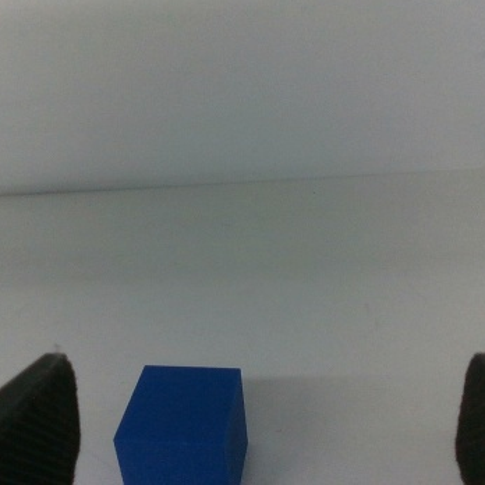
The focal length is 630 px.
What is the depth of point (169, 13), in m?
0.561
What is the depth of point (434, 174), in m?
0.615
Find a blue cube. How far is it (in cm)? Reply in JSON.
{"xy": [183, 422], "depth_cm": 28.2}
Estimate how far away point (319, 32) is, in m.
0.563
